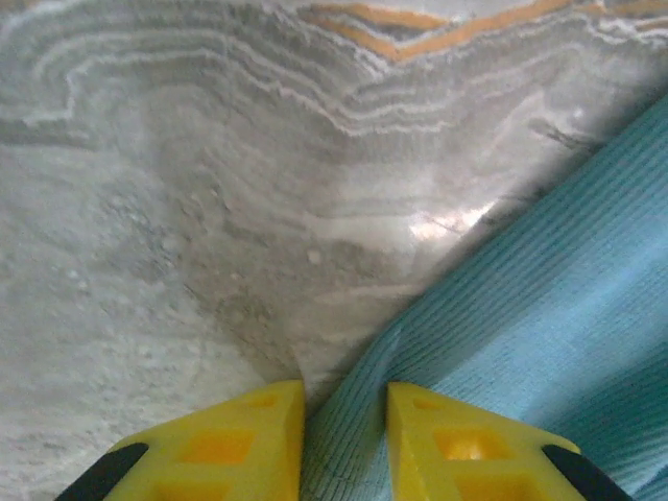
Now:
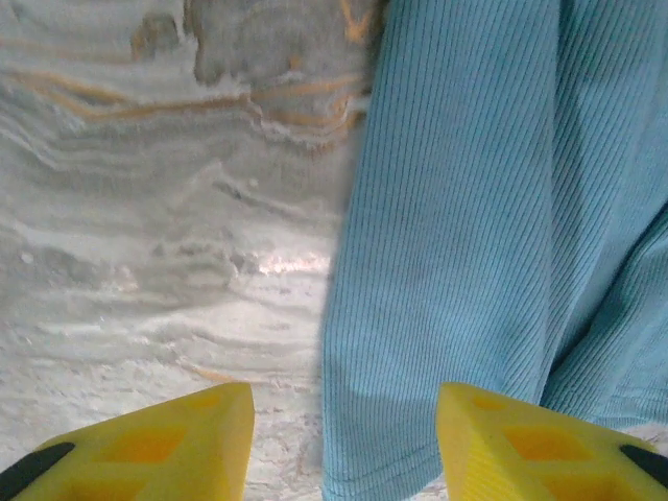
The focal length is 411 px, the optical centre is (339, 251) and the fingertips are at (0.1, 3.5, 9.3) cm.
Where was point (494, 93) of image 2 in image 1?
out of view
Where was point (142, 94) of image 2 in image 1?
[458, 8]
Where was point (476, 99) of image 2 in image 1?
out of view
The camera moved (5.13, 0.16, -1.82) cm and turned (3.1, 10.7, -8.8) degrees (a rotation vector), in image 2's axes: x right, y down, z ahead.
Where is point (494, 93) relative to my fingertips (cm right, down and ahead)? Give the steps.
Same point in image 1: out of view, so can't triangulate
Depth by eye ~ 9.6 cm
Right of the camera = (x - centre x) * depth / focal length = (494 - 339) * 9.6 / 411 = 3.6 cm
Down from the camera = (y - centre y) * depth / focal length = (93 - 251) * 9.6 / 411 = -3.7 cm
Offset = (right, down, depth) - fingertips = (3.6, -3.7, 9.6) - (0.1, 3.5, 9.3) = (3.5, -7.2, 0.3) cm
Is that point where the fingertips would close? no
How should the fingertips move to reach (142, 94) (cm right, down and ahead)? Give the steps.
Same point in image 1: (458, 8)
Lens distortion: small
Without the rotation = (458, 8) rotated by (-3.1, -10.7, 8.8) degrees = (408, 60)
Parallax in x = 408 - 142 = 266 px
Pixels from centre = 408 - 339 = 69 px
Depth = (focal length * move right - pixels from centre * move ahead) / parallax = (411 * 5.13 - 69 * (-1.82)) / 266 = (2108.43 - (-125.58)) / 266 = 2234.01 / 266 = 8.4 cm
Right of the camera = (x - centre x) * depth / focal length = (142 - 339) * 8.4 / 411 = -4.0 cm
Down from the camera = (y - centre y) * depth / focal length = (94 - 251) * 8.4 / 411 = -3.2 cm
Offset = (right, down, depth) - fingertips = (-4.0, -3.2, 8.4) - (0.1, 3.5, 9.3) = (-4.1, -6.7, -0.9) cm
Is that point where the fingertips would close? no
